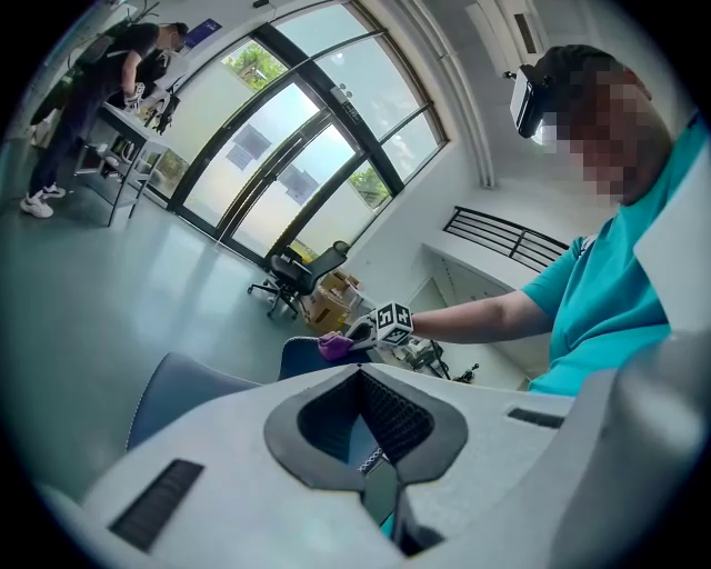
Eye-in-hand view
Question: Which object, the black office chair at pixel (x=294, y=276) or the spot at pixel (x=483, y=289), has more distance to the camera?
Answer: spot at pixel (x=483, y=289)

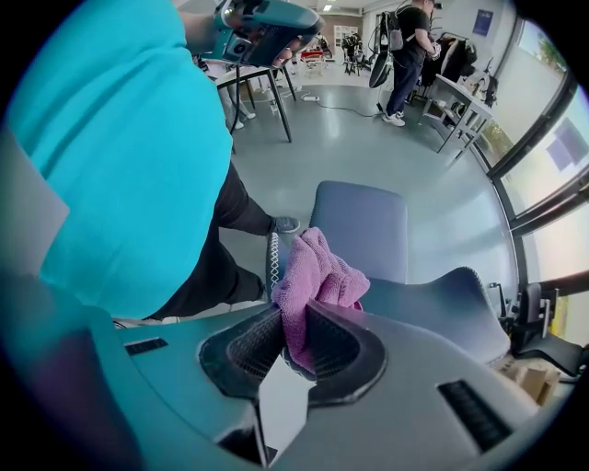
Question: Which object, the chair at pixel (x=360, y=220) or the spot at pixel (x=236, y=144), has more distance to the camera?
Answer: spot at pixel (x=236, y=144)

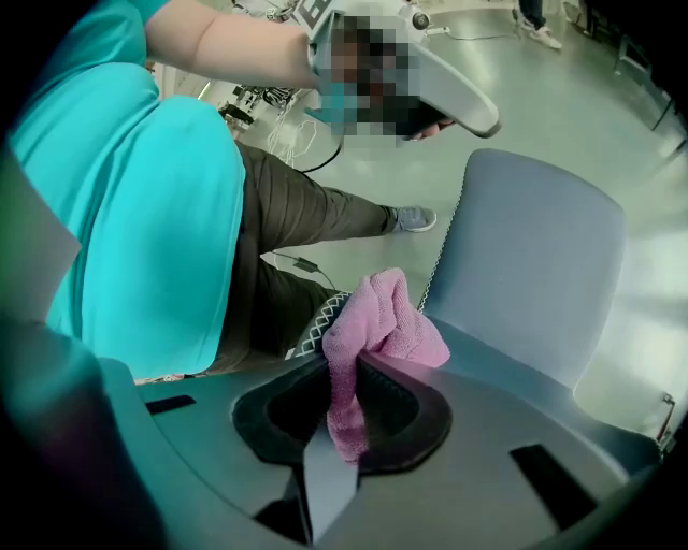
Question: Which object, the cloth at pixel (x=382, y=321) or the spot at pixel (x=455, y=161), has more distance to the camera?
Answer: spot at pixel (x=455, y=161)

